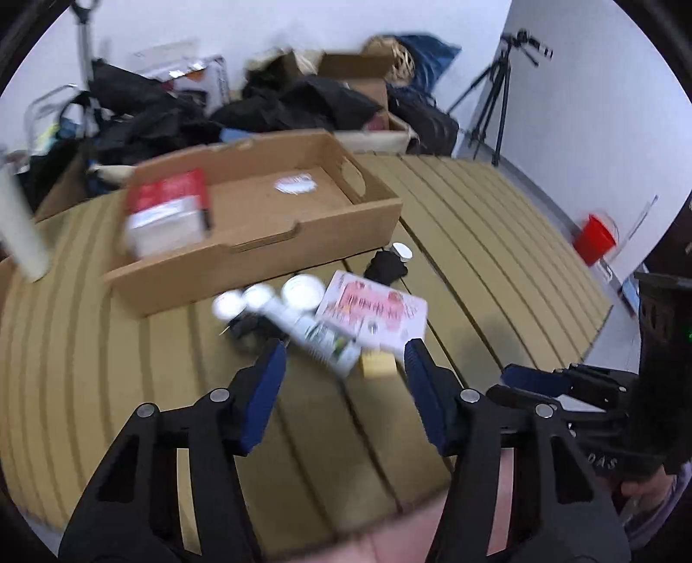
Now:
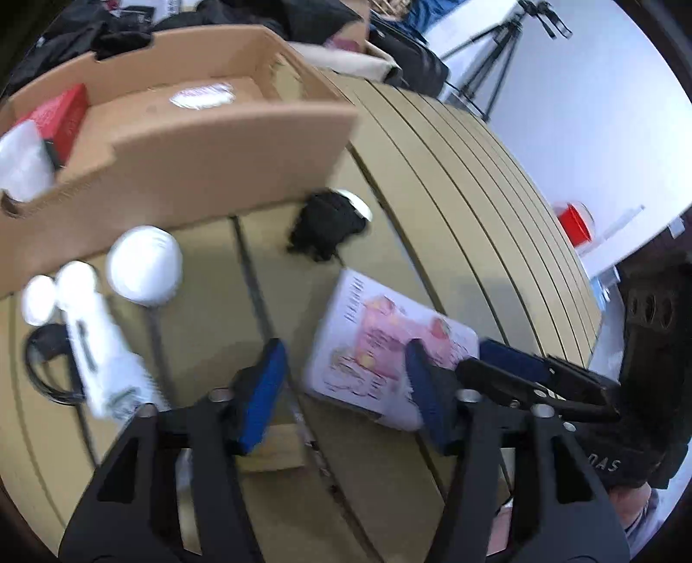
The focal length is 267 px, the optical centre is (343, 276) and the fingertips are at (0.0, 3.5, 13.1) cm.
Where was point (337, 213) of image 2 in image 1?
[392, 264]
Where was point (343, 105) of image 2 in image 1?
[396, 199]
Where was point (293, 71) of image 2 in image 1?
[355, 169]
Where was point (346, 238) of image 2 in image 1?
[399, 279]
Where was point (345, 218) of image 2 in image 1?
[396, 267]
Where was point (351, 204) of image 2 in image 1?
[399, 258]
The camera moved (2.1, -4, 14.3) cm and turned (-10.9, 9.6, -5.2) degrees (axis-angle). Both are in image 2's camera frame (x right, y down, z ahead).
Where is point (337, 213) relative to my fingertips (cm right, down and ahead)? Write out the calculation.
Same point in image 1: (392, 264)
Lens distortion: too large to triangulate
Depth ≈ 14.5 cm
Right of the camera = (x − centre x) × depth / focal length = (337 − 343) × 14.5 / 267 = -0.3 cm
Down from the camera = (y − centre y) × depth / focal length = (213 − 276) × 14.5 / 267 = -3.4 cm
Offset = (right, down, depth) − fingertips = (-0.3, -3.4, 14.5) − (0.0, 3.5, 13.1) = (-0.3, -6.9, 1.4) cm
Would closing now pinch that exact spot? no
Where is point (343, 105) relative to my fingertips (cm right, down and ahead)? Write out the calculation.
Same point in image 1: (396, 199)
Lens distortion: too large to triangulate
Depth ≈ 11.6 cm
Right of the camera ≈ 0.0 cm
Down from the camera ≈ -8.7 cm
Offset = (right, down, depth) − fingertips = (0.0, -8.7, 11.6) − (0.0, 3.5, 13.1) = (0.0, -12.2, -1.5) cm
Would closing now pinch that exact spot? no
